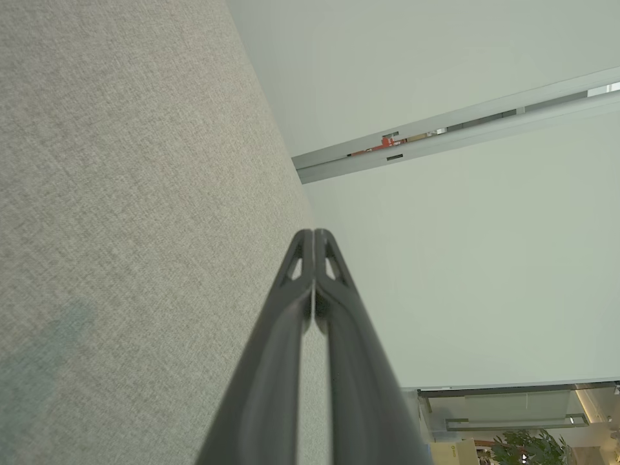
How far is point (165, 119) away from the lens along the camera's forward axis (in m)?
0.20

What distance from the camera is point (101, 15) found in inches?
6.45

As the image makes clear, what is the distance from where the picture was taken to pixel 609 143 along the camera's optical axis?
0.58 metres

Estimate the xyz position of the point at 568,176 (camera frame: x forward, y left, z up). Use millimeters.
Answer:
(633, -535, 115)

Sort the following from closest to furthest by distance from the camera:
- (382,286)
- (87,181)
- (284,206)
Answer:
(87,181) < (284,206) < (382,286)

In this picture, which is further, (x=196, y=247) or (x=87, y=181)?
(x=196, y=247)

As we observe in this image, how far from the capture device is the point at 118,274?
5.98 inches

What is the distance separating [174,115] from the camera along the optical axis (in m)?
0.20

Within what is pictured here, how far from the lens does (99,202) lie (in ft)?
0.48

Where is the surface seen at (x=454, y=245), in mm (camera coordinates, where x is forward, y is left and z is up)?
(796, -369, -32)

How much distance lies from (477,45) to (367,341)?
65.9 cm

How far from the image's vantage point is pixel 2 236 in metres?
0.11

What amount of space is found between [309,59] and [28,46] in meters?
0.55

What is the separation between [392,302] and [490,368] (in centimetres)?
45.8

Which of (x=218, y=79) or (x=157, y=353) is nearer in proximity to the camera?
(x=157, y=353)

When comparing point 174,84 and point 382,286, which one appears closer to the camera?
point 174,84

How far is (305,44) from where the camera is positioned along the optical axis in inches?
22.75

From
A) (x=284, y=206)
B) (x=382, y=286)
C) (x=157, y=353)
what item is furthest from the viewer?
(x=382, y=286)

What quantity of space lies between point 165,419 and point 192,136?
176 millimetres

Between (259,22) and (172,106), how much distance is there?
0.48m

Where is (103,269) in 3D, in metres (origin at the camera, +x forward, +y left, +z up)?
(0.145, 0.097, -0.017)

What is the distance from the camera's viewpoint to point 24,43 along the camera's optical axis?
0.12 metres

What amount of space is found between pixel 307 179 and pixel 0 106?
654mm
